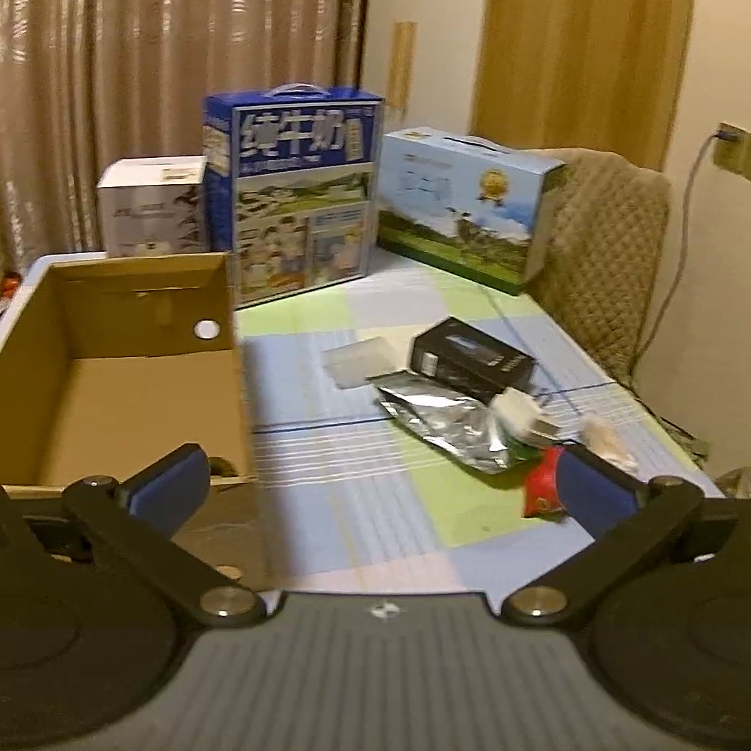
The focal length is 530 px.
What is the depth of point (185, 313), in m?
0.579
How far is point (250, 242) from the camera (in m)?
0.669
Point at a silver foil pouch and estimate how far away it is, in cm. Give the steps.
Position in the image: (443, 417)
Edges: (436, 446), (466, 396)
Size in pixels = √((466 − 436)² + (446 − 396)²) = 58 px
True size ≈ 5.8 cm
Depth = focal length × true size / size in pixels = 530 × 5.8 / 58 = 53.0 cm
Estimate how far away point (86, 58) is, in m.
1.266
